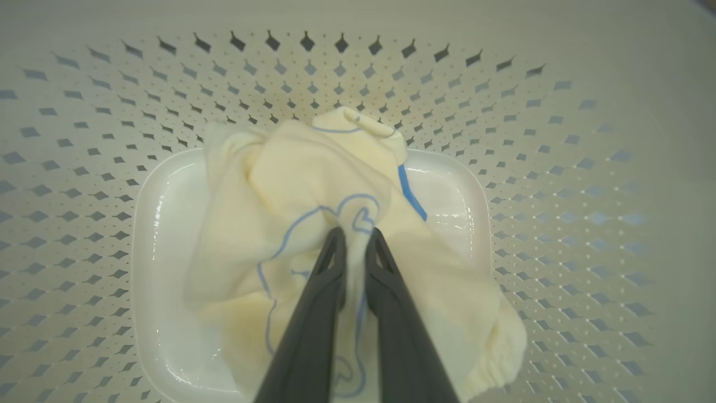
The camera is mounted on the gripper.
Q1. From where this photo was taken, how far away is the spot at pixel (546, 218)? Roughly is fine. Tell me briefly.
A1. It's 12cm away.

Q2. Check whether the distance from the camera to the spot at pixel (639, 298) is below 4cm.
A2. no

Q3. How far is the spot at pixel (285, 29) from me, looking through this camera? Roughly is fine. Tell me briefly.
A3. Approximately 10cm.

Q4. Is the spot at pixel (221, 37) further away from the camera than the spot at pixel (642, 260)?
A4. yes

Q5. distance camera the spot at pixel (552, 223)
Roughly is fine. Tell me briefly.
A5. About 12cm.

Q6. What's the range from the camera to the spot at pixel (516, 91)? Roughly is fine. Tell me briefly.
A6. Estimated at 11cm.

